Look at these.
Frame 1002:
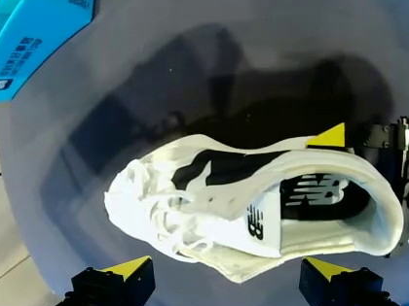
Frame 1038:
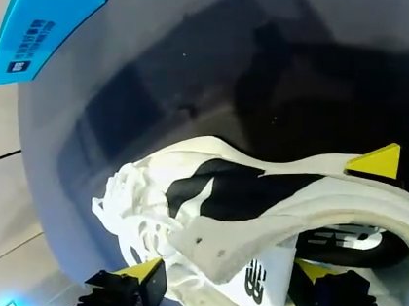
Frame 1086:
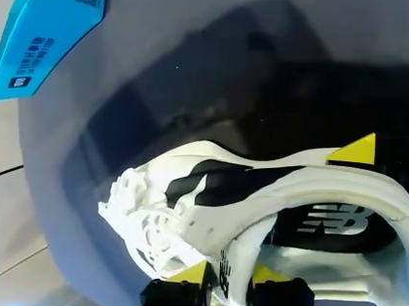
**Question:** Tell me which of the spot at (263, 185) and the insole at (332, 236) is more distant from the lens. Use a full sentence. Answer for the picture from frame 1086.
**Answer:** Between the spot at (263, 185) and the insole at (332, 236), the more distant from the lens is the insole at (332, 236).

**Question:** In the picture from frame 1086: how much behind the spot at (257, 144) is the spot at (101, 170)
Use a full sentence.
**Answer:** Taking the spot at (257, 144) as the reference, the spot at (101, 170) is farther away by 4.1 inches.

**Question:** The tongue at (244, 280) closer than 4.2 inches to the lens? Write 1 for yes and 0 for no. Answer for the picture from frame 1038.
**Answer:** 1

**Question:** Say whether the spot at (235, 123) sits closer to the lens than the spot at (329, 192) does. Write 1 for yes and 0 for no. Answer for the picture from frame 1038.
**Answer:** 0

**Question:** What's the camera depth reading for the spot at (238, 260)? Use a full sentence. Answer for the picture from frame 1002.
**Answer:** The spot at (238, 260) is at a depth of 4.9 inches.

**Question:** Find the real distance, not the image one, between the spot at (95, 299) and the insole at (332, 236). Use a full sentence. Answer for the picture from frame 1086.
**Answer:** The vector from the spot at (95, 299) to the insole at (332, 236) has a length of 26.5 inches.

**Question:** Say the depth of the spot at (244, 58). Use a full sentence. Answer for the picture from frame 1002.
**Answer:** Looking through the camera, the spot at (244, 58) is about 7.9 inches away.

